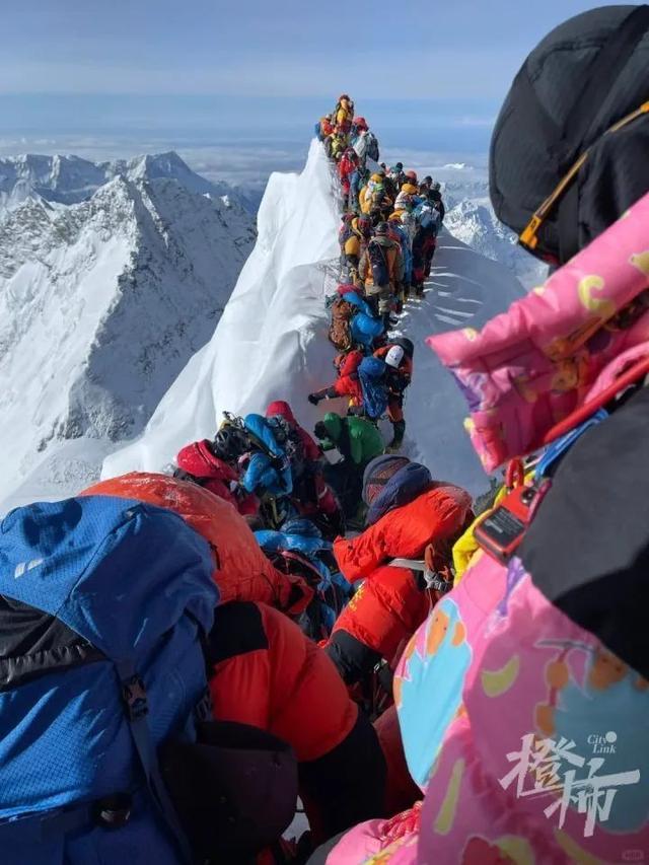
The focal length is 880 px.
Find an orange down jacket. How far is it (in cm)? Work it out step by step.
Pixel: (220, 536)
Endpoints: (131, 474), (303, 607)
Size in pixels = sqrt((303 - 131)^2 + (607 - 474)^2) = 217 px
Physical size: about 63.3 cm
Distance = focal length * physical size / size in pixels = 880 * 63.3 / 217 = 256.7 cm
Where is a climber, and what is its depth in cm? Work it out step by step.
Pixel: (273, 652)
Endpoints: (163, 476), (364, 816)
Size in pixels = sqrt((364 - 163)^2 + (816 - 476)^2) = 395 px
Physical size: about 111.1 cm
Distance = focal length * physical size / size in pixels = 880 * 111.1 / 395 = 247.5 cm
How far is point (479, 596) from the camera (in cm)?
189.2
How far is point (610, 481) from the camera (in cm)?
171.6
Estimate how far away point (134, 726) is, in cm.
210.8
